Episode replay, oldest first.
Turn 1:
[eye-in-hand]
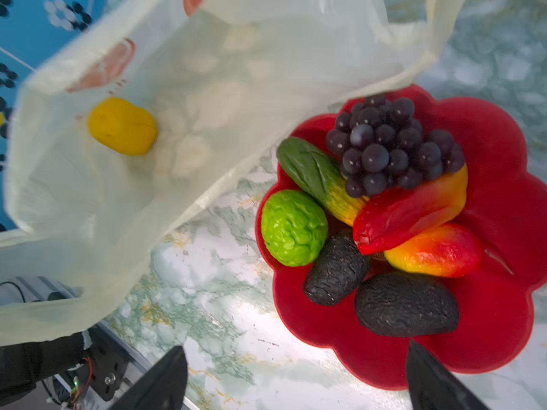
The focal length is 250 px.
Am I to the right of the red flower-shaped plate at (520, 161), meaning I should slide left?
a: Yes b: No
b
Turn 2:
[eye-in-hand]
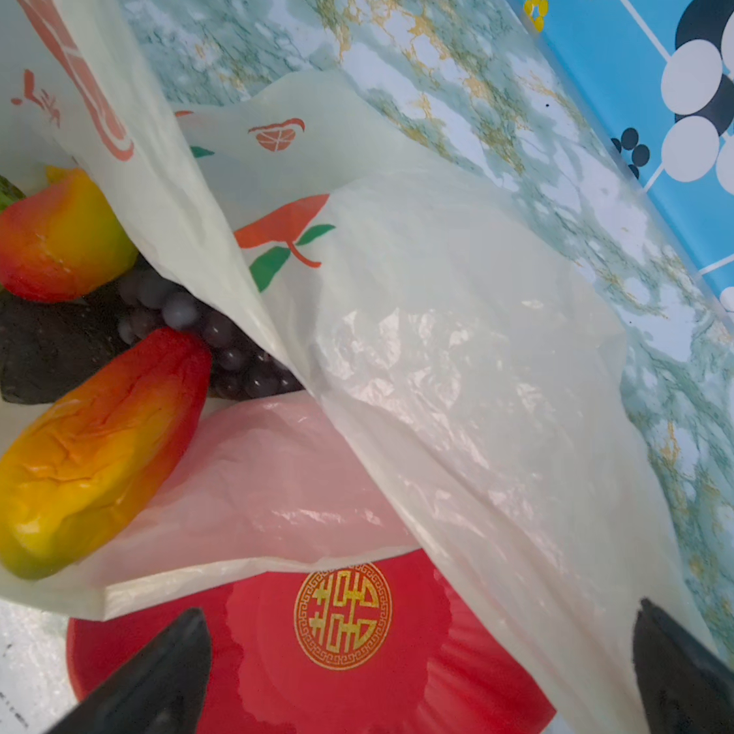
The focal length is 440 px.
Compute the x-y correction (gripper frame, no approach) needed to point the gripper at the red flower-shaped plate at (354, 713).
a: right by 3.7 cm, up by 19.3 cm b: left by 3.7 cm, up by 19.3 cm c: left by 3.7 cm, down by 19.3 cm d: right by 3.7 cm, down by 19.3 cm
c
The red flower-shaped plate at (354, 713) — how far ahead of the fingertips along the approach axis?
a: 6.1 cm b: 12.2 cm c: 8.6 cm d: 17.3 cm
c
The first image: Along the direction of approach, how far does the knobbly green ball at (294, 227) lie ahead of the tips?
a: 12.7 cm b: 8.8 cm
a
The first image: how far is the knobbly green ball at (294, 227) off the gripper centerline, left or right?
Right by 0.2 cm
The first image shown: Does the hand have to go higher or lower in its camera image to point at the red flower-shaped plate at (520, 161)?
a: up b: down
a
